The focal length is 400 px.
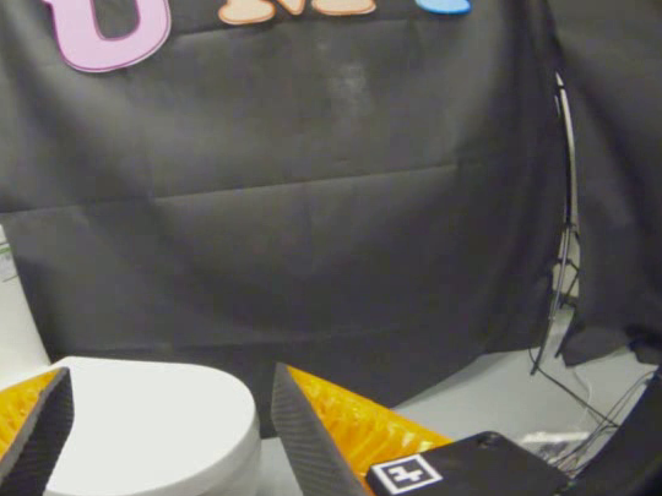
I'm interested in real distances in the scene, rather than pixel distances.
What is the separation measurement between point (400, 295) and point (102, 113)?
0.76 meters

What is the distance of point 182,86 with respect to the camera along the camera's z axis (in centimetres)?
66.9

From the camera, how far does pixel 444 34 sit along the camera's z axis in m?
0.76

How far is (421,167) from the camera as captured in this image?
79.8cm

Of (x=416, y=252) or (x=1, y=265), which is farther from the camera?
(x=416, y=252)

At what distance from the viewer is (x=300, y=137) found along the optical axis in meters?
0.74

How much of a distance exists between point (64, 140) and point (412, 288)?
0.82 meters

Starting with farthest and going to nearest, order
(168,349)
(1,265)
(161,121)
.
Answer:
(168,349) → (161,121) → (1,265)

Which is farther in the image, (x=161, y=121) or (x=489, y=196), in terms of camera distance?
(x=489, y=196)

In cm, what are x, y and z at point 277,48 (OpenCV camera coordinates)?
(-7.4, -43.7, 68.5)

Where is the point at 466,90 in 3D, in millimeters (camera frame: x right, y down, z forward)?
(327, -372, 790)

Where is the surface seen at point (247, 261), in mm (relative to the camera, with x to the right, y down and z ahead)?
(-162, 30, 768)

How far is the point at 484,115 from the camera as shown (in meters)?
0.81

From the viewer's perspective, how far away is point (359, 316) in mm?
852

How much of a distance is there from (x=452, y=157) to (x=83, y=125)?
0.77 metres

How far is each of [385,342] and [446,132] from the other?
52.5cm

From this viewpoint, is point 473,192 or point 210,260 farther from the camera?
point 473,192

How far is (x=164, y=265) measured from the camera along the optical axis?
0.74 metres

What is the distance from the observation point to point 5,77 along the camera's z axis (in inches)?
23.26

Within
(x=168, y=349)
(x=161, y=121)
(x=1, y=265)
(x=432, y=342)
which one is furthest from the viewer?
(x=432, y=342)

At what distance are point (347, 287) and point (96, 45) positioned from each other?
0.77m

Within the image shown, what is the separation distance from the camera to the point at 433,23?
74.6cm

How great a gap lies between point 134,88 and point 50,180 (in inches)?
11.26
